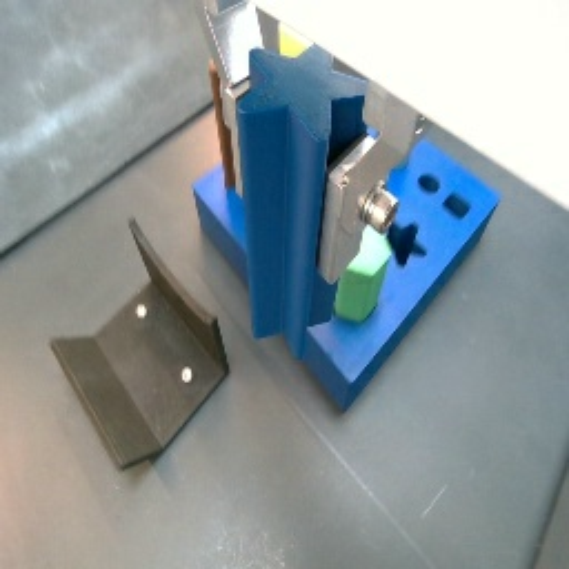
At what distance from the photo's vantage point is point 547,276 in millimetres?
366

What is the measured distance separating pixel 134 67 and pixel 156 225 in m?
0.180

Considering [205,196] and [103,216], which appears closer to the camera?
[205,196]

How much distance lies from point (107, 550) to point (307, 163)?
0.921ft

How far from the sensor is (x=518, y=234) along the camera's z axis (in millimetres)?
393

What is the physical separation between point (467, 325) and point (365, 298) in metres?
0.143

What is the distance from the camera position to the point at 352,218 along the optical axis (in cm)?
11.3

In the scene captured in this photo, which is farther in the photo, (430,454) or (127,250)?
(127,250)

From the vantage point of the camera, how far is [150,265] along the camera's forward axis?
0.332 m

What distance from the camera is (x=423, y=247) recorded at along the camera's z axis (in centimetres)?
32.5

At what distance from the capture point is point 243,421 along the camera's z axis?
0.307 meters

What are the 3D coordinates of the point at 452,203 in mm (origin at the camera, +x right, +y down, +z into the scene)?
(183, -64, 362)

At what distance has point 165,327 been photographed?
34.3 cm

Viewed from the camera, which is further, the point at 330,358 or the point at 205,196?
the point at 205,196

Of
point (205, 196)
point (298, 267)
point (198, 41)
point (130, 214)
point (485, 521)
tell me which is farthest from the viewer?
point (198, 41)

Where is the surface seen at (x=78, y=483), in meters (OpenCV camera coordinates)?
(-0.167, 0.125, 0.287)

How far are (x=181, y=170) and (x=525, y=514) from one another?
17.60 inches

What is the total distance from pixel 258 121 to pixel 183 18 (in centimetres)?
48.0

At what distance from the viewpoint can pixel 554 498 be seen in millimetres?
273

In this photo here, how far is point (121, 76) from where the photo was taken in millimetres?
455

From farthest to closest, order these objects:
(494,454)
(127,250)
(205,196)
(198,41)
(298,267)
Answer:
(198,41) → (127,250) → (205,196) → (494,454) → (298,267)

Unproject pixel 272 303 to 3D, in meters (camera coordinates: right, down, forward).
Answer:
(-0.003, 0.006, 0.157)

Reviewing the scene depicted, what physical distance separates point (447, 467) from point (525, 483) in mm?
61
